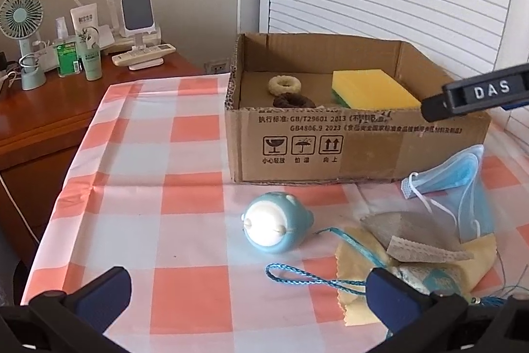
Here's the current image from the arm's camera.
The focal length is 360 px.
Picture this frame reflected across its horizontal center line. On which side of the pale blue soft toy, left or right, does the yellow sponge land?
right

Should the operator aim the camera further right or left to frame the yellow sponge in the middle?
right

